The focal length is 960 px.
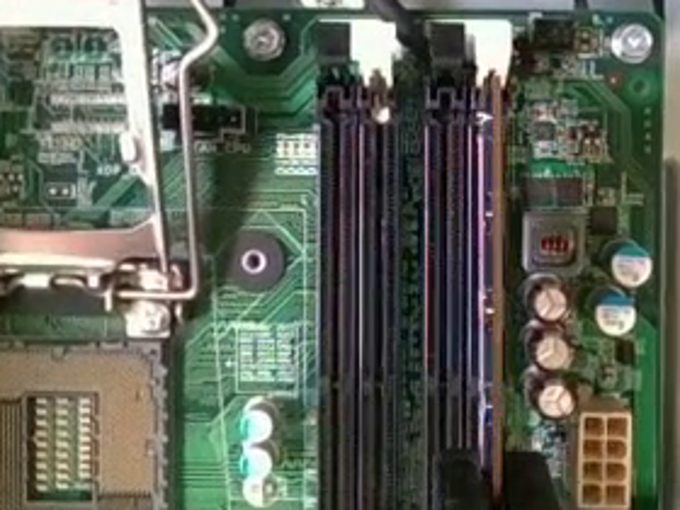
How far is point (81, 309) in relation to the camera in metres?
0.192

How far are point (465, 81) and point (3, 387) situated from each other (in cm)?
10.7

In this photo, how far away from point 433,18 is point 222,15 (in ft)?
0.135

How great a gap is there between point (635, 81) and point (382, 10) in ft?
0.169

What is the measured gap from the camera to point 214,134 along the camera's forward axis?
0.186 meters

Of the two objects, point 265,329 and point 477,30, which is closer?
point 477,30

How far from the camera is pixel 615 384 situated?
0.186 m

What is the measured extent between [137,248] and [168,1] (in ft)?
0.158

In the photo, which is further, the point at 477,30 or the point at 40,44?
the point at 40,44

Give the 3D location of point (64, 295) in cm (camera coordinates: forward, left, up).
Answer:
(19.2, 5.3, -0.7)

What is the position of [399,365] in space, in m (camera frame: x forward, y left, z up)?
(0.184, -0.012, -0.021)

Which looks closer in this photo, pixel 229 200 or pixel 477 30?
pixel 477 30

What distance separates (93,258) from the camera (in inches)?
7.37

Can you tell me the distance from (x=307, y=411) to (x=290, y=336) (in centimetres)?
1.5

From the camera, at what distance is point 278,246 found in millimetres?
189

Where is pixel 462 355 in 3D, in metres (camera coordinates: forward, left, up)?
(0.179, -0.023, -0.019)

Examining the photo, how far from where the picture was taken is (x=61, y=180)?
0.192 metres

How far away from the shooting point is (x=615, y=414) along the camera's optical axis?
0.579 ft

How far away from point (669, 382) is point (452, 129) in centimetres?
7.1

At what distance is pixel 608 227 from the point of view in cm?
18.4

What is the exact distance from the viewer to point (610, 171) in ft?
0.602
